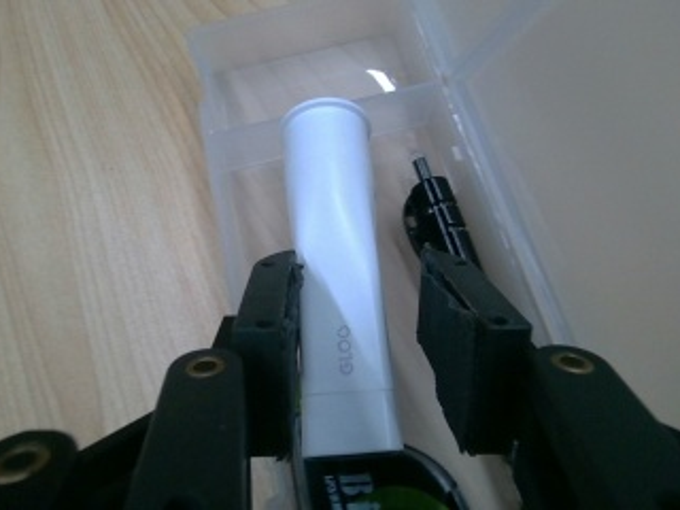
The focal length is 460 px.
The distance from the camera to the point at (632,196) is 5.6 inches.
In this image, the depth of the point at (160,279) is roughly 5.4 inches.
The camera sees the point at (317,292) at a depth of 3.7 inches.
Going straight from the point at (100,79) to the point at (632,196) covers 7.1 inches.
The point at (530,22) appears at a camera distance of 6.5 inches.
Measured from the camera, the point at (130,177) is 5.8 inches away.
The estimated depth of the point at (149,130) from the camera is 6.1 inches.
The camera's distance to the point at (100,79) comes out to 6.4 inches.
